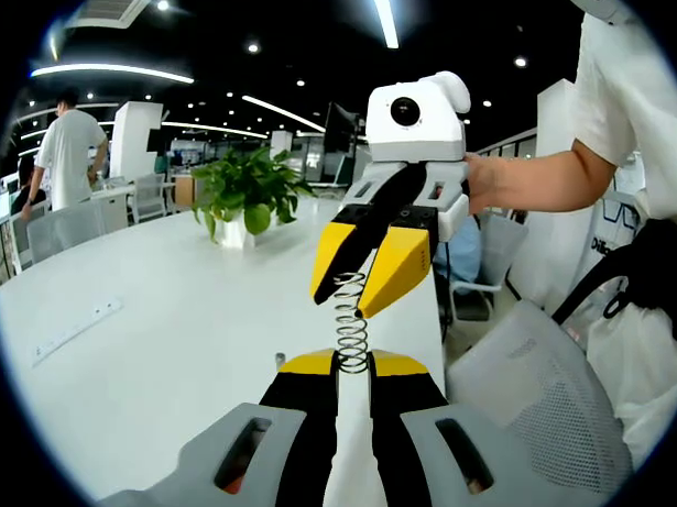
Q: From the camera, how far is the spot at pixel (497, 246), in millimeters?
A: 1198 mm
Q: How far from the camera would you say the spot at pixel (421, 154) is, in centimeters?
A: 15.4 cm
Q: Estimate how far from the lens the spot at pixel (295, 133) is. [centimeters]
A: 558.7 cm
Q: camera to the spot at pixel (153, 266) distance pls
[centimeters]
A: 46.5 cm
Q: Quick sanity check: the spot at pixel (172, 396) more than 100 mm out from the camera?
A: Yes
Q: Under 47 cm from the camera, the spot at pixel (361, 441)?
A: Yes
